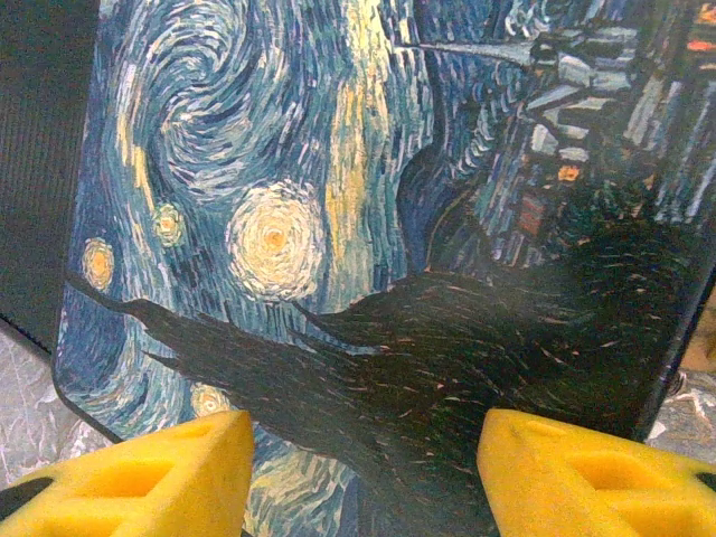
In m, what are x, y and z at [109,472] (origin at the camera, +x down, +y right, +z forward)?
(0.032, -0.040, 0.068)

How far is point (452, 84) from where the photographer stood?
0.307 feet

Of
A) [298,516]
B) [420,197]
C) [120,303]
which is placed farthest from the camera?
[120,303]

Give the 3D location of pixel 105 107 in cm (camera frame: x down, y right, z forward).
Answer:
(-5.4, -8.6, 14.5)

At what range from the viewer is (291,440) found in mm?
120

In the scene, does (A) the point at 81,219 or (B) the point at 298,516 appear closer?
(B) the point at 298,516

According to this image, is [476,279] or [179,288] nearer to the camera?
[476,279]

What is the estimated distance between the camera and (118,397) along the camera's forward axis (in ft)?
0.502

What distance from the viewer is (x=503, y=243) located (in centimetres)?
9.1

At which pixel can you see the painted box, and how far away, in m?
[280,223], 0.116 m

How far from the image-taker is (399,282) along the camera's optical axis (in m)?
0.103

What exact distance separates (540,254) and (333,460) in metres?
0.073

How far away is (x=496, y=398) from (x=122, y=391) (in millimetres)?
127

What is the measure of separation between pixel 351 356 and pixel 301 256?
0.094ft

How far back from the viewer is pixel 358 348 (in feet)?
0.357

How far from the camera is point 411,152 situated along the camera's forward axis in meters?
0.099

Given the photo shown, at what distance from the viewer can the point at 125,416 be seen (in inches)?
5.97
